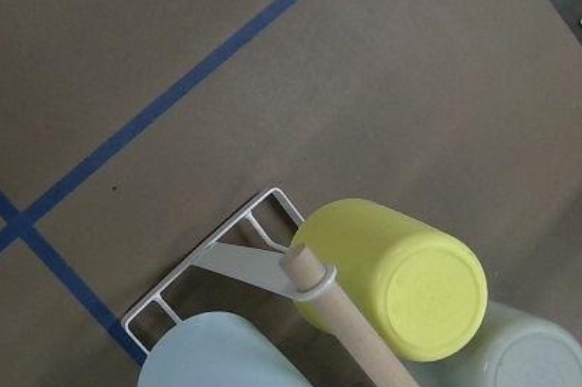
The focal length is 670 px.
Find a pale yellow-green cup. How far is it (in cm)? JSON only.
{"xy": [414, 281], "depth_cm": 28.4}
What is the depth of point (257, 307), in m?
0.431
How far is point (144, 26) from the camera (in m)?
0.420
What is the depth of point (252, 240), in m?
0.430
